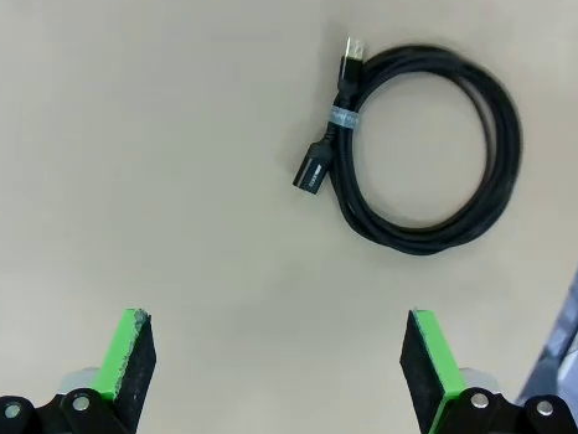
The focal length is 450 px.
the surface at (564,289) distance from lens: 14.3 inches
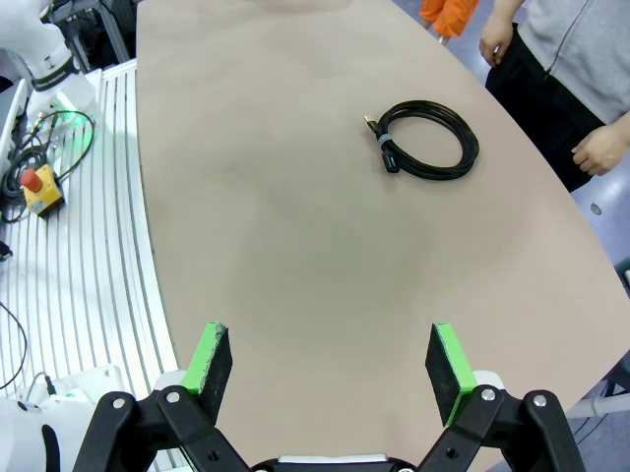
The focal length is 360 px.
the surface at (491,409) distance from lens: 3.5 inches
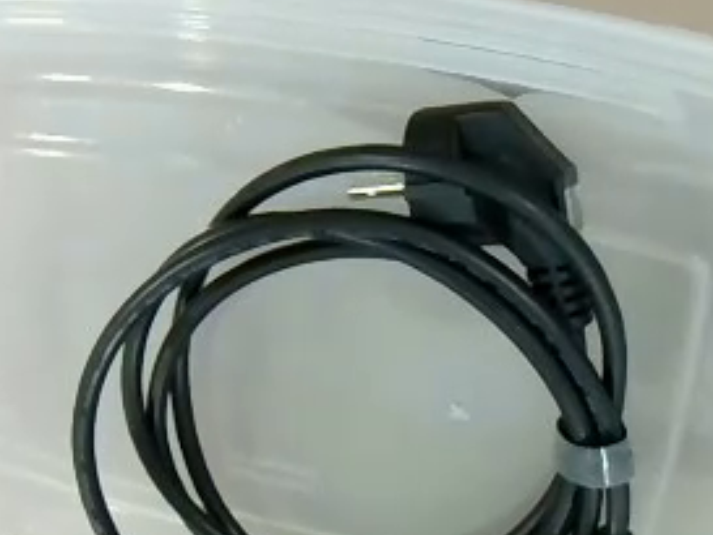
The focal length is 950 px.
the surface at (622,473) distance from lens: 9.3 inches
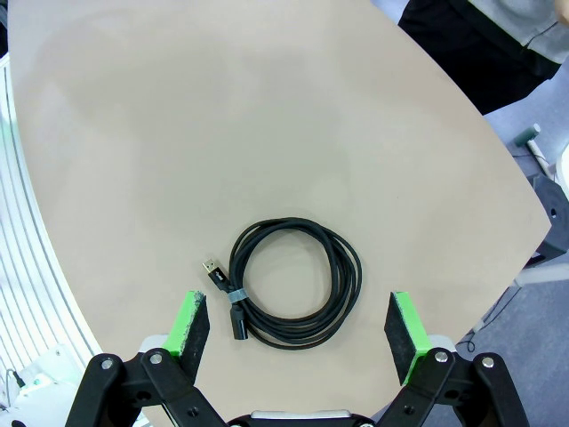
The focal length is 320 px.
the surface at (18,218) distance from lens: 19.0 inches
